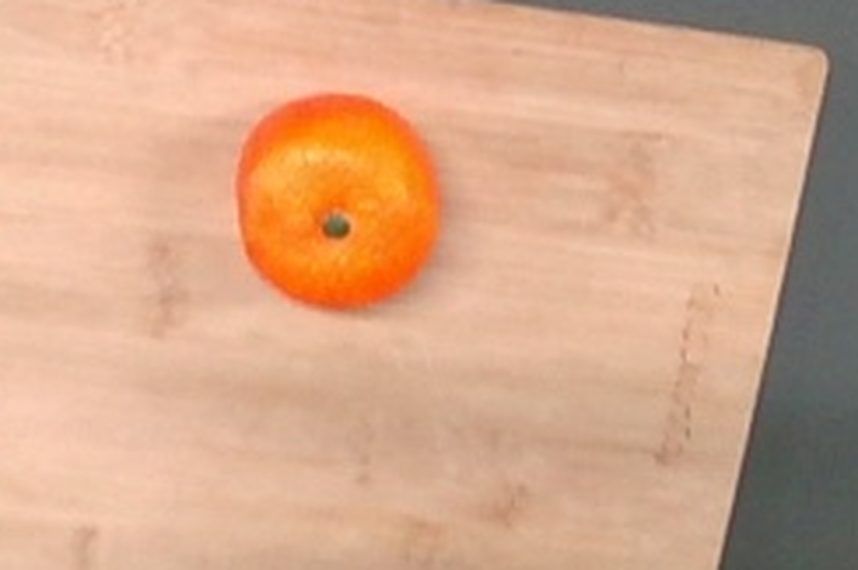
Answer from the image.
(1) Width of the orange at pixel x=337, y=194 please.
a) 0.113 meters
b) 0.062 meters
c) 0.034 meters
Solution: b
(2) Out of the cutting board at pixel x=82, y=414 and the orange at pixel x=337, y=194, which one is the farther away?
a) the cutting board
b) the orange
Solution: a
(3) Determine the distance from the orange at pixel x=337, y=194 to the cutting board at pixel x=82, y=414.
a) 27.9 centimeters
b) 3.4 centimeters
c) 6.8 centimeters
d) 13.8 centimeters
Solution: d
